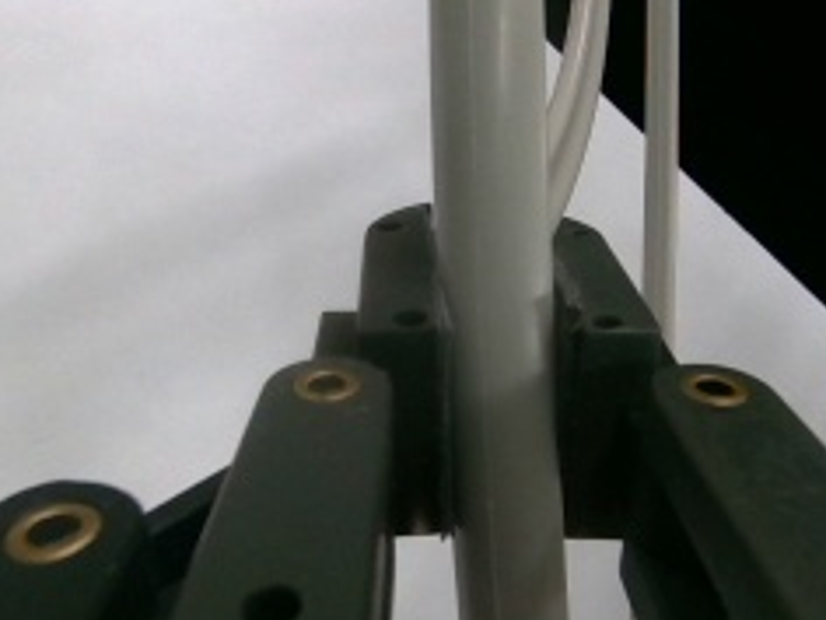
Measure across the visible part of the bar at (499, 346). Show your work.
Actual size ≈ 1.2 cm
Endpoints: (451, 348), (552, 344)
Size in the image = √((552 - 451)² + (348 - 344)²) = 101 px
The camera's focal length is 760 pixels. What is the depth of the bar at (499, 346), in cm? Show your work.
Depth = focal length · actual size / size in the image = 760 · 1.2 / 101 = 9.0 cm
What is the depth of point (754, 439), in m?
0.073
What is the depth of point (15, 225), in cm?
25.0
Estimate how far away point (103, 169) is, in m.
0.280
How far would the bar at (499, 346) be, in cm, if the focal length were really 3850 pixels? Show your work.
Depth = focal length · actual size / size in the image = 3850 · 1.2 / 101 = 45.7 cm
